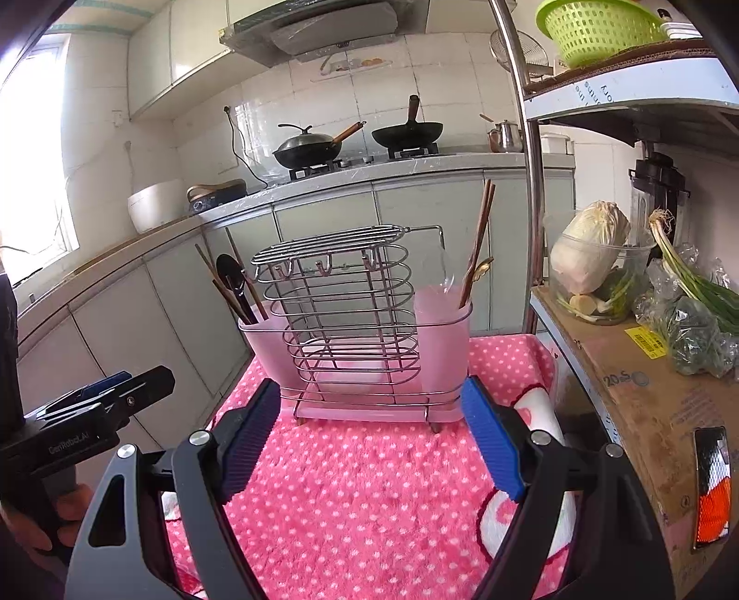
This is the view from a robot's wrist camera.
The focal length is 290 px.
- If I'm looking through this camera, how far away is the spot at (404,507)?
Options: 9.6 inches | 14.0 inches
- 9.6 inches
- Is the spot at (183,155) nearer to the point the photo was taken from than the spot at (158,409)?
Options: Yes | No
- No
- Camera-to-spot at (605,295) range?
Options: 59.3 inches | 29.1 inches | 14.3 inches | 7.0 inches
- 14.3 inches
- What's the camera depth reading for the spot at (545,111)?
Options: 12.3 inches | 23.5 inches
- 12.3 inches
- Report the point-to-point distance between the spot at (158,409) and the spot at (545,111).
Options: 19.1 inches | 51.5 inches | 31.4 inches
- 51.5 inches
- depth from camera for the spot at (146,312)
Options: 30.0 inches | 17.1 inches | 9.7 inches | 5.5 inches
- 30.0 inches
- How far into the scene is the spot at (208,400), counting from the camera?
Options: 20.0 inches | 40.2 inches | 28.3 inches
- 40.2 inches
